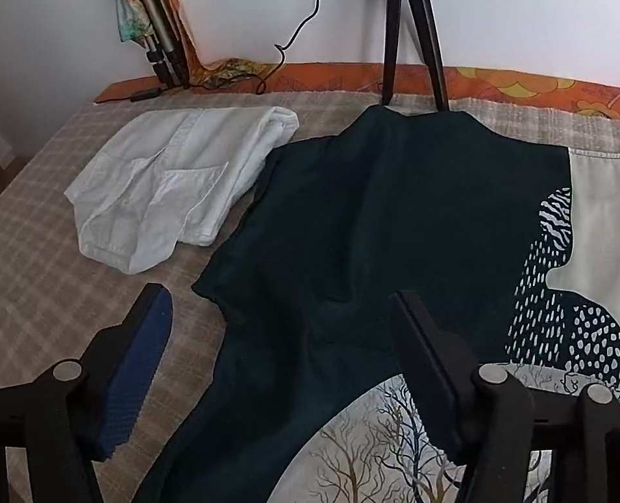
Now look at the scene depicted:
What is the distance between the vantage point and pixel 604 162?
0.30m

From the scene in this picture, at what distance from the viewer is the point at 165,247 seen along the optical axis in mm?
369

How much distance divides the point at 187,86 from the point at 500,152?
1.625 ft

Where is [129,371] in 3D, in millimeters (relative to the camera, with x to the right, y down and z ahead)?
(-38, 28, 79)

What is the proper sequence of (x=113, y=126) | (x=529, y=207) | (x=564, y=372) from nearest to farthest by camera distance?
(x=564, y=372) → (x=529, y=207) → (x=113, y=126)

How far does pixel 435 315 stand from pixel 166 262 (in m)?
0.26

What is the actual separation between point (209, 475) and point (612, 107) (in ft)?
1.75

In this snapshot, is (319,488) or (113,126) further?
(113,126)

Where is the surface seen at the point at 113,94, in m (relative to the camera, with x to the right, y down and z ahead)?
(-0.407, -0.318, 0.707)

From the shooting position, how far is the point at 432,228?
31.5cm

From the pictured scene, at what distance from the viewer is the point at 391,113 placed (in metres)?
0.39

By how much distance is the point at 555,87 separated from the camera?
1.263 ft

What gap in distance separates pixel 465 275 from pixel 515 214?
0.07 metres

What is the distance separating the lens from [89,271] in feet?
1.36

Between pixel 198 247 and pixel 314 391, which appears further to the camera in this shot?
pixel 198 247

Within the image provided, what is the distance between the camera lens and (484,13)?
368 millimetres

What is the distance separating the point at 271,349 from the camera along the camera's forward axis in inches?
11.60

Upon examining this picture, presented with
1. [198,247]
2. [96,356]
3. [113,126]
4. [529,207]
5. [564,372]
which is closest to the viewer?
[96,356]

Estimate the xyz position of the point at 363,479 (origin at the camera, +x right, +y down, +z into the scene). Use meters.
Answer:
(0.037, 0.150, 0.229)

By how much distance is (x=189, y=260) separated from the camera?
1.250 feet

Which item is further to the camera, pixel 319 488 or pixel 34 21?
pixel 34 21

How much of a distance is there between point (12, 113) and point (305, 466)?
59.54 inches

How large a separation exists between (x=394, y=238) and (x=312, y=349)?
0.363ft
